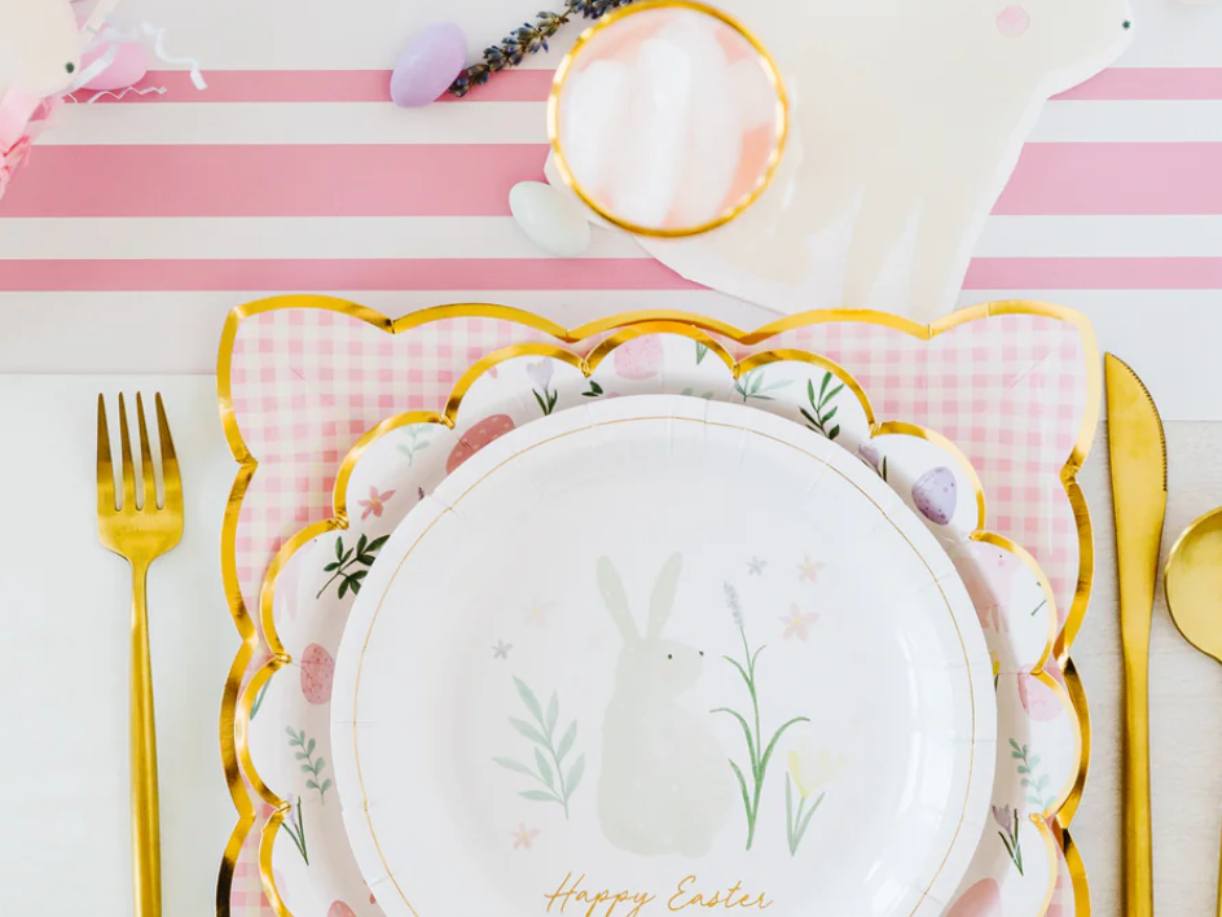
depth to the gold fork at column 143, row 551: 506 millimetres
